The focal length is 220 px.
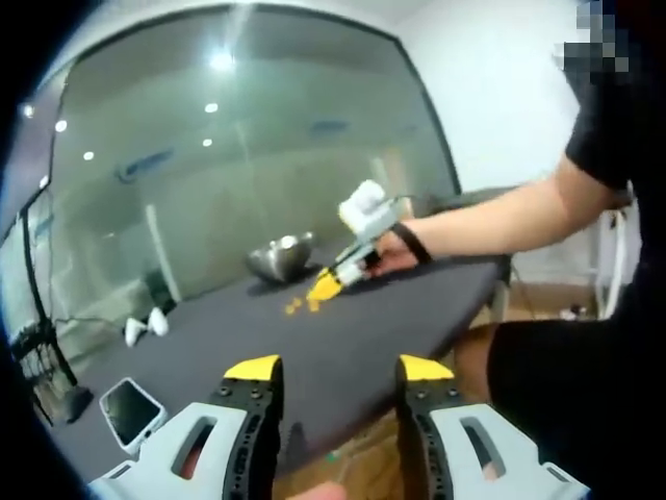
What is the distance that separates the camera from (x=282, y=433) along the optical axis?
0.12 metres

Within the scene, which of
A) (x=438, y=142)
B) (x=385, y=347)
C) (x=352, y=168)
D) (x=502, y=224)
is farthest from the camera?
(x=438, y=142)

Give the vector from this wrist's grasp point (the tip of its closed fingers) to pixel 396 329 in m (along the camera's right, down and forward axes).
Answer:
(0.064, 0.030, 0.095)

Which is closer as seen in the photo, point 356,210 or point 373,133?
point 356,210

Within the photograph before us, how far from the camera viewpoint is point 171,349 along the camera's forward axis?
28.5 cm

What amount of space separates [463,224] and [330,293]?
233 millimetres

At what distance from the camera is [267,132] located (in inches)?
30.61

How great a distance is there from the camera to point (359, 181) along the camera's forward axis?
102.8 cm

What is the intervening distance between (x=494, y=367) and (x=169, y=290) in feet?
3.18

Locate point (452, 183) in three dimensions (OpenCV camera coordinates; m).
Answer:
(0.860, -0.535, 1.472)

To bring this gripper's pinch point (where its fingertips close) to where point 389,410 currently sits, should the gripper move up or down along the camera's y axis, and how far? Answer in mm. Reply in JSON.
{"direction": "down", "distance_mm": 76}

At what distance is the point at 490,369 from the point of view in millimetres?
288

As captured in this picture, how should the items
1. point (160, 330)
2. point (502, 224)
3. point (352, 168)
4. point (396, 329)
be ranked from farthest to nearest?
point (352, 168) → point (160, 330) → point (502, 224) → point (396, 329)

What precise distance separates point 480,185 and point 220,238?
166.5cm

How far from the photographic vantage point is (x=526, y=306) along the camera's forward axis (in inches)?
44.33

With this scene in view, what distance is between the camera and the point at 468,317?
213mm

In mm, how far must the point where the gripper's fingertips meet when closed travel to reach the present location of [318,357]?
103

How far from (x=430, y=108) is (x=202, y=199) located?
165.5cm

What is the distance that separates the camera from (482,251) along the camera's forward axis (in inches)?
11.32

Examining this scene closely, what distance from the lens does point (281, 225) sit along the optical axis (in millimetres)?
844

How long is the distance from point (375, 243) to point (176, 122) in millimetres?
872

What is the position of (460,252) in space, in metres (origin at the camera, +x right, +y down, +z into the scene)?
(0.190, -0.002, 0.310)

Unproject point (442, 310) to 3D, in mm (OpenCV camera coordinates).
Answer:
(116, 64, 223)

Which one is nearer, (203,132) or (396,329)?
(396,329)

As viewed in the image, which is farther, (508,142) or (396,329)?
(508,142)

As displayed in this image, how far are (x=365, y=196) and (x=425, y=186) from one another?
3.801 feet

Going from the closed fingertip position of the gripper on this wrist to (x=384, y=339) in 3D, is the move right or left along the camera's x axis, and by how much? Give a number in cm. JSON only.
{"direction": "right", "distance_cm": 4.8}
